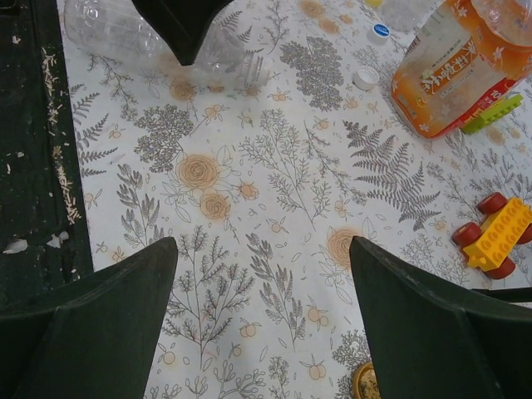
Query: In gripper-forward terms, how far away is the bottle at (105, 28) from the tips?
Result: 0.324 meters
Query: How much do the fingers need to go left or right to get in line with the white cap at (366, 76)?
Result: right by 0.135 meters
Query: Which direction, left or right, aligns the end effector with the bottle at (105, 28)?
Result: left
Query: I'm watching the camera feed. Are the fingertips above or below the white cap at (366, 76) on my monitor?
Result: below
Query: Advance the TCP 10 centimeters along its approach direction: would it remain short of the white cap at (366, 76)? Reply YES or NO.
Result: YES
